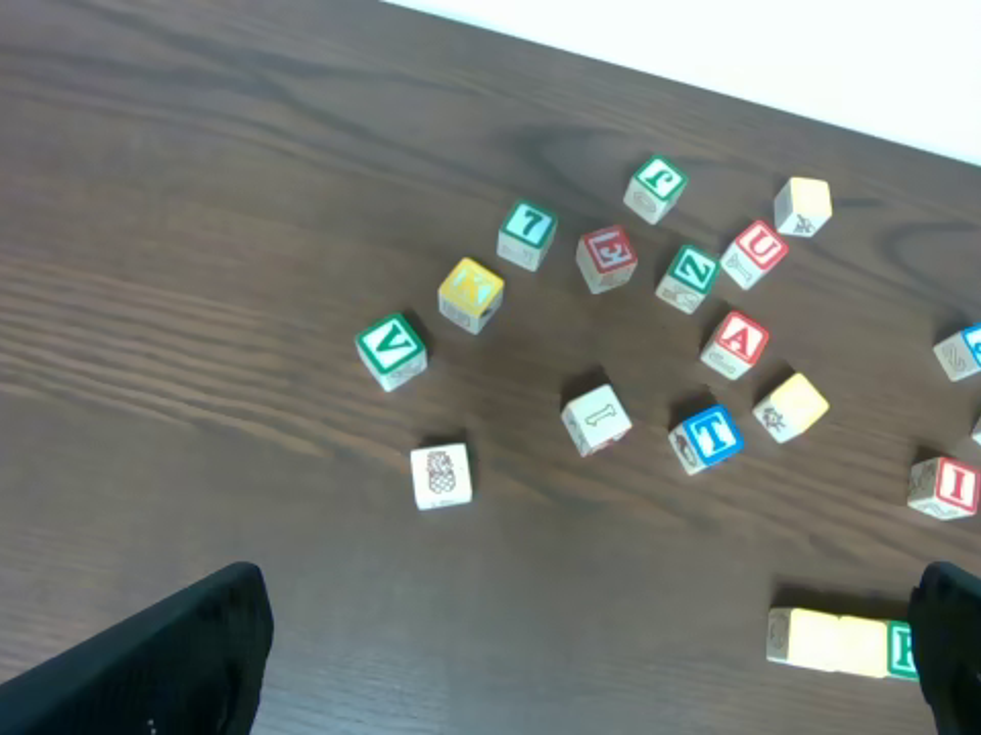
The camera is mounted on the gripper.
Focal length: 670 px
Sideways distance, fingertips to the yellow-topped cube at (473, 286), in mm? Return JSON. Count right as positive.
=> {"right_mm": -69}
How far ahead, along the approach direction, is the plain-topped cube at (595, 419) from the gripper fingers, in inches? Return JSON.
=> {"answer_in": 10.6}
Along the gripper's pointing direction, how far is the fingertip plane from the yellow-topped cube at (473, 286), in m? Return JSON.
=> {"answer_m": 0.319}
